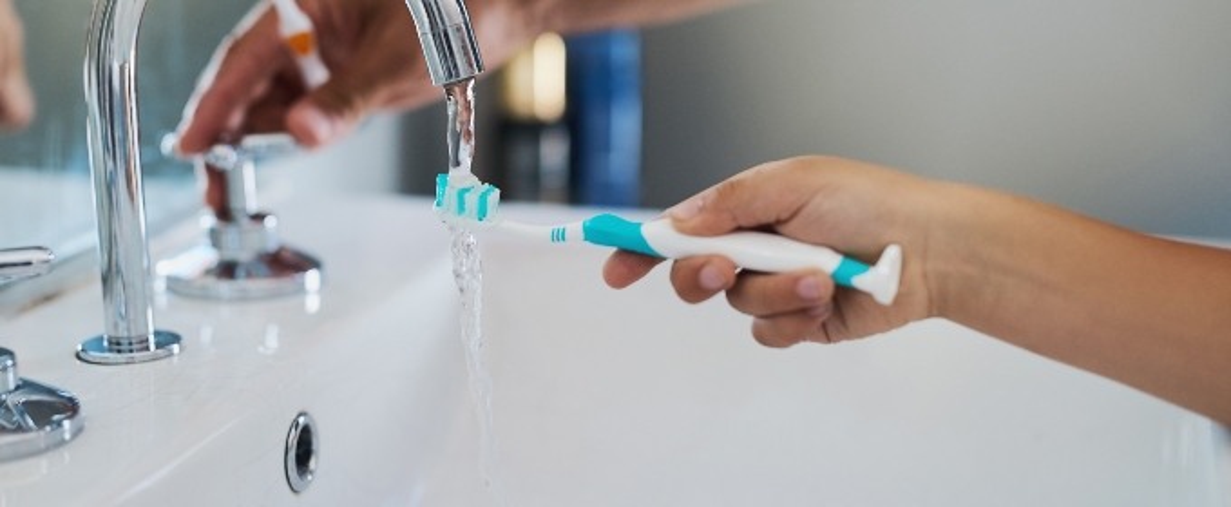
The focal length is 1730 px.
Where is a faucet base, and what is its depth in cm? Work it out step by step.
Location: (241, 274)
Endpoints: (158, 272), (321, 274)
Span in the image = sqrt((321 - 158)**2 + (274 - 272)**2) = 163 px
Physical span ~ 6.3 cm
Depth = focal length * physical span / span in the image = 1730 * 6.3 / 163 = 66.9 cm
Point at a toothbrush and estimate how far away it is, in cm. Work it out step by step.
Location: (668, 241)
Endpoints: (437, 201), (900, 277)
Span in the image = sqrt((900 - 437)**2 + (277 - 201)**2) = 469 px
Physical span ~ 14.7 cm
Depth = focal length * physical span / span in the image = 1730 * 14.7 / 469 = 54.2 cm
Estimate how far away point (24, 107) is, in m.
0.645
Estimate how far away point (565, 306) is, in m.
0.736
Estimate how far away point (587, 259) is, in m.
0.747
